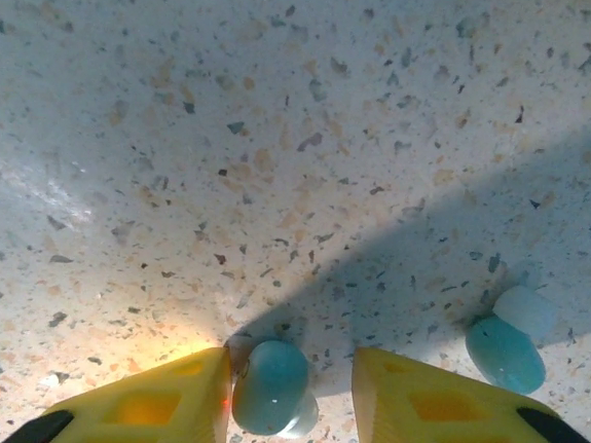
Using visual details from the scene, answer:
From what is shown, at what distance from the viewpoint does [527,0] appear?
0.234 ft

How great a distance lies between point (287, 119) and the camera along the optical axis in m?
0.072

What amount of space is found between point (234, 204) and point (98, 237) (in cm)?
2.6

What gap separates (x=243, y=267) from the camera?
0.273ft

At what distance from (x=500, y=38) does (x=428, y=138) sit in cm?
2.1

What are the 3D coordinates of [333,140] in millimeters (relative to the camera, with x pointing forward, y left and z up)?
(75, -7, 15)

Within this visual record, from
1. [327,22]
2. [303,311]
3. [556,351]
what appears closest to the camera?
[327,22]

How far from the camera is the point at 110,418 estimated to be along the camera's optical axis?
64mm

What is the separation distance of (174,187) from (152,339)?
0.117 ft

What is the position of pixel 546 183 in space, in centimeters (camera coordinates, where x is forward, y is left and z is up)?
(8.9, -5.5, 0.8)

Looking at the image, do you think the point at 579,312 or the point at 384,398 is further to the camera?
the point at 579,312

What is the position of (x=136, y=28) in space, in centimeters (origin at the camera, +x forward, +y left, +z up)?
(6.2, 2.5, 3.0)

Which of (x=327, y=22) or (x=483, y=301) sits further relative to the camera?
(x=483, y=301)

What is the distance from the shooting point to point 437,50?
7.2 cm

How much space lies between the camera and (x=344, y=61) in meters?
0.070

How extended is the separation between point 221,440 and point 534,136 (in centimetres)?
8.9

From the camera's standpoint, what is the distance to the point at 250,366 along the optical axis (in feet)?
0.284

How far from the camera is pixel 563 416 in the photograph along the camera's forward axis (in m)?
0.127

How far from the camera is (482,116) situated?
79 mm

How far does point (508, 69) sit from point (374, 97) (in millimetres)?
27

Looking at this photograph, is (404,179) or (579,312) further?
(579,312)

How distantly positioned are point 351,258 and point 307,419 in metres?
0.042

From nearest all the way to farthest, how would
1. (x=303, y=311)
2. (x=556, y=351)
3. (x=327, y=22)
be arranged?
(x=327, y=22) → (x=303, y=311) → (x=556, y=351)
